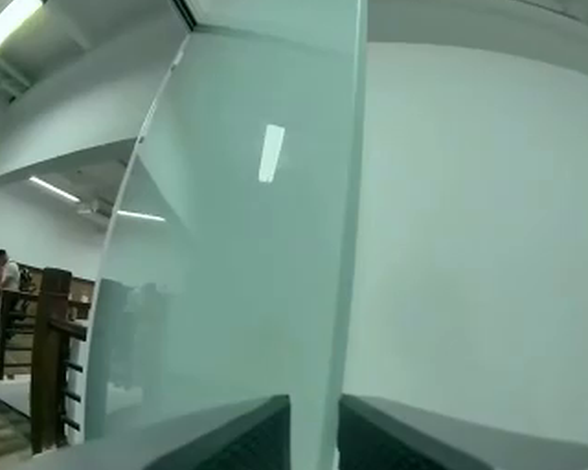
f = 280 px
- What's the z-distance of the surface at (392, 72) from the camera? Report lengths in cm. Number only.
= 102.1
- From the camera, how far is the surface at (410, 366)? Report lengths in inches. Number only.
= 26.6
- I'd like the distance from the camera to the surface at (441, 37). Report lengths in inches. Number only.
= 38.9
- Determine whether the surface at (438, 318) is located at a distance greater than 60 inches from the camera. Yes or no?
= No.
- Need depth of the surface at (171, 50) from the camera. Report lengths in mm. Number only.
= 1844
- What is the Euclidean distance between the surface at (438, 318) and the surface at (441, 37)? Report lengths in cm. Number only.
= 116.7
